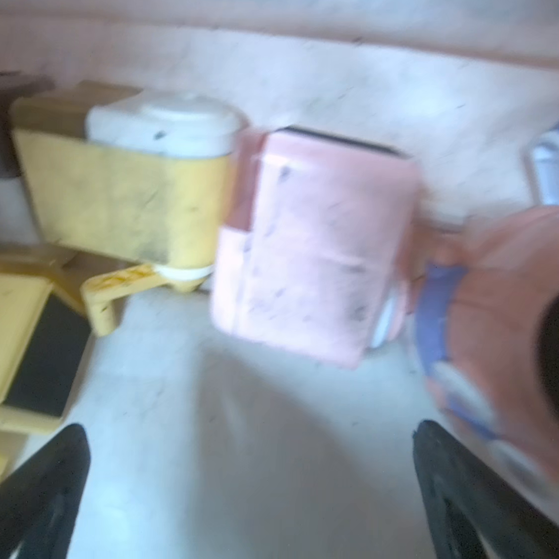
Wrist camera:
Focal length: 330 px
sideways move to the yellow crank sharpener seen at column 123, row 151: left 1.9 inches
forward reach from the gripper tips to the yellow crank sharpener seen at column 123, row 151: 2.6 inches
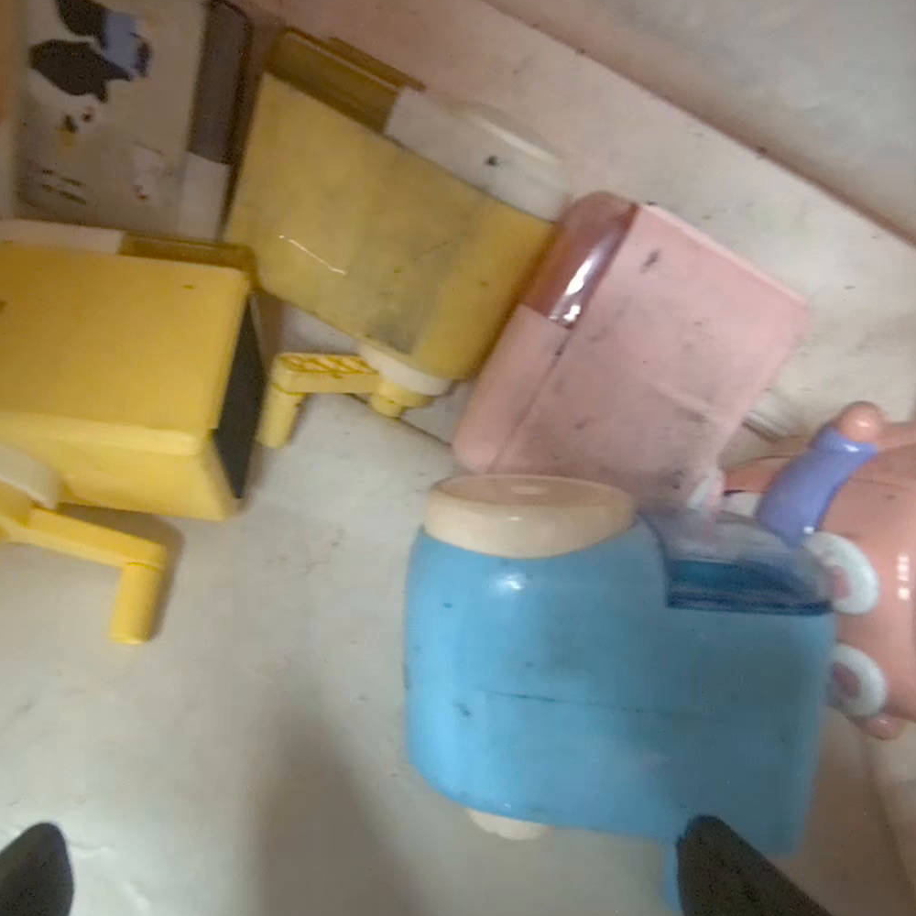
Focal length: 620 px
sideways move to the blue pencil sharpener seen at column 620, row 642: right 1.9 inches
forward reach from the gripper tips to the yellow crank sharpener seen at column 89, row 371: 3.5 inches
